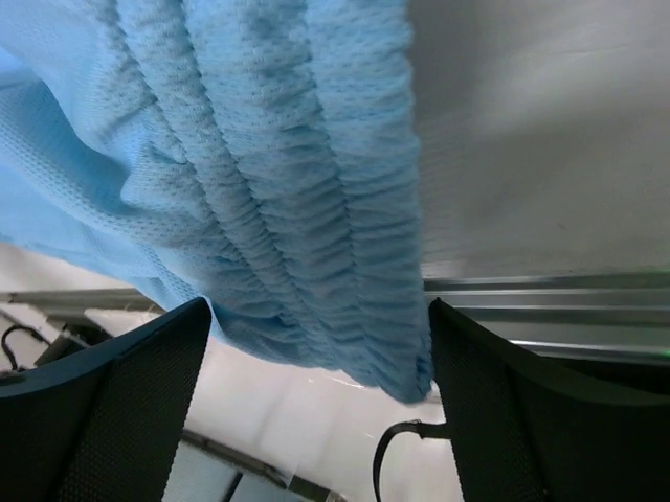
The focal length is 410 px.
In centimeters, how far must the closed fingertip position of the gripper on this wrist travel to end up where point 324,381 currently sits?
15.5

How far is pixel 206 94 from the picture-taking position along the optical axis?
88 millimetres

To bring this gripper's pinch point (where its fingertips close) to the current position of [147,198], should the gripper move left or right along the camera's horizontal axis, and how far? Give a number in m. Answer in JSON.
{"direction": "left", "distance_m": 0.043}

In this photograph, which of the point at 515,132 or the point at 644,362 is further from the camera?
the point at 644,362

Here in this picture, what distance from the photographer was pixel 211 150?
0.096m

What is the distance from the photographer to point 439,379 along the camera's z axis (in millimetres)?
130

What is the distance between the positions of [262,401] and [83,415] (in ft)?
1.116

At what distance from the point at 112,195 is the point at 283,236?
0.057m

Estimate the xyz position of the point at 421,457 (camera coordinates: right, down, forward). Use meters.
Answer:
(0.064, 0.150, 0.305)

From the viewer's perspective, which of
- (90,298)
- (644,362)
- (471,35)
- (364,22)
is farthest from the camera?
(90,298)

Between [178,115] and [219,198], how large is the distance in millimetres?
21

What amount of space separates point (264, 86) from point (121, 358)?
6.4 centimetres

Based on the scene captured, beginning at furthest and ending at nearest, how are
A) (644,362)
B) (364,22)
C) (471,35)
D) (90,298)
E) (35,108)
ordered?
(90,298)
(644,362)
(35,108)
(471,35)
(364,22)

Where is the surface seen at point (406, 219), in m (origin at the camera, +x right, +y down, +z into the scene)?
(0.017, -0.009, 0.097)

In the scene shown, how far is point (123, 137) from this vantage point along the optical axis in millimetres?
104

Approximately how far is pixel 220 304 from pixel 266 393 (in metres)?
0.268

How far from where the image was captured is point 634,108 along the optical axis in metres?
0.091

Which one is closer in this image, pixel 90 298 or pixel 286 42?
pixel 286 42

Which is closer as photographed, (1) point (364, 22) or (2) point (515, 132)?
(1) point (364, 22)

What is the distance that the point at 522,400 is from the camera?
0.072m

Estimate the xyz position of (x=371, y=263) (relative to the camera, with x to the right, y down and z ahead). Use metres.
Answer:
(0.009, 0.001, 0.106)

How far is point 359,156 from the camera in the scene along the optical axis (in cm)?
8.9

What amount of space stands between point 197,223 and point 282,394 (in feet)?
0.901

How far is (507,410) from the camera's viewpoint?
0.257 ft

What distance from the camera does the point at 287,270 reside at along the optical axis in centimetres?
11.4

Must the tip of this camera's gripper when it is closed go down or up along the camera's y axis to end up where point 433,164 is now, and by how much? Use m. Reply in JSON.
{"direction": "up", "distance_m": 0.045}

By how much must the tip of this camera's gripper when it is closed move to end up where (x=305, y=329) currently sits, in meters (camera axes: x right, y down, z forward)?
(-0.003, 0.006, -0.020)
